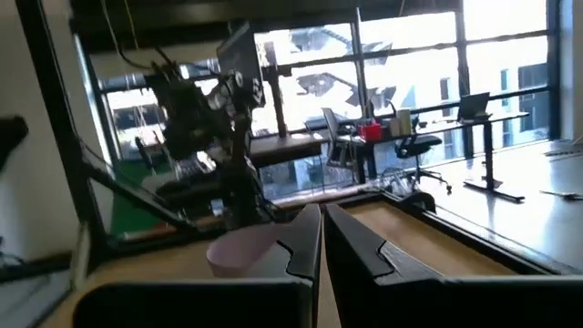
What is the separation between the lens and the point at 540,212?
8.391 ft

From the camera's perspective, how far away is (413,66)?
3523 millimetres

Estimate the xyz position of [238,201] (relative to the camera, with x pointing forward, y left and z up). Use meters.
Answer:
(0.748, 0.145, -0.093)

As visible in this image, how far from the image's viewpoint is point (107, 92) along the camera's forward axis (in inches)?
115.74

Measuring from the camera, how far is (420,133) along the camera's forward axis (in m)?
2.664

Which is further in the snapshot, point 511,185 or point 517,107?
point 517,107

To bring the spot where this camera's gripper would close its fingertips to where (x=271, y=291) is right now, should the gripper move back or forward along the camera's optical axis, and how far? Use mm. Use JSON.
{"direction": "back", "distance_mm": 75}

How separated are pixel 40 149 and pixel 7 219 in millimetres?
656

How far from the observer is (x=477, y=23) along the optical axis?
3605mm

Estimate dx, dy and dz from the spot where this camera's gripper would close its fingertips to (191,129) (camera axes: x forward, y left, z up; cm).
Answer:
(36.3, 17.7, 7.4)

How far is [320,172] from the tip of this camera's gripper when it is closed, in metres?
3.154

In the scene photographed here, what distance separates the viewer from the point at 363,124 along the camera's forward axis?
8.885 ft

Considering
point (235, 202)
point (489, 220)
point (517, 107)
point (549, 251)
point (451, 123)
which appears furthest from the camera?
point (517, 107)

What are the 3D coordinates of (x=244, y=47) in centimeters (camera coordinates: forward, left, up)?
(115.1, 19.9, 45.6)

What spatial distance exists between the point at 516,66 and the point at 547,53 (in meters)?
0.479

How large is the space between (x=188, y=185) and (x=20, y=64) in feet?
8.308

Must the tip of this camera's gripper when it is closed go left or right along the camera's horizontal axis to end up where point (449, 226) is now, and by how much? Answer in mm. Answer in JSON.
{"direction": "right", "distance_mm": 292}

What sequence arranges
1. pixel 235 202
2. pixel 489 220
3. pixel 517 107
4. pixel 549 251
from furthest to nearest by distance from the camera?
pixel 517 107 → pixel 489 220 → pixel 549 251 → pixel 235 202

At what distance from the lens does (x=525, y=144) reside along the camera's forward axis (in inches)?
156.52

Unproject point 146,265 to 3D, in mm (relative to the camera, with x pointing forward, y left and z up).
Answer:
(636, 324, -218)

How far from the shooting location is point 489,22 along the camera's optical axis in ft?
11.925

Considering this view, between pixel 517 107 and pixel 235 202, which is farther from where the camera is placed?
pixel 517 107

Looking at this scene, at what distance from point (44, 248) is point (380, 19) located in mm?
4153

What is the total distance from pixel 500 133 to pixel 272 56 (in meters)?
3.120

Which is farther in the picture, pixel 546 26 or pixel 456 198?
pixel 546 26

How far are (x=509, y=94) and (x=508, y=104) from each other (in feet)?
0.423

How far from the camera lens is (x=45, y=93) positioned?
61.4 centimetres
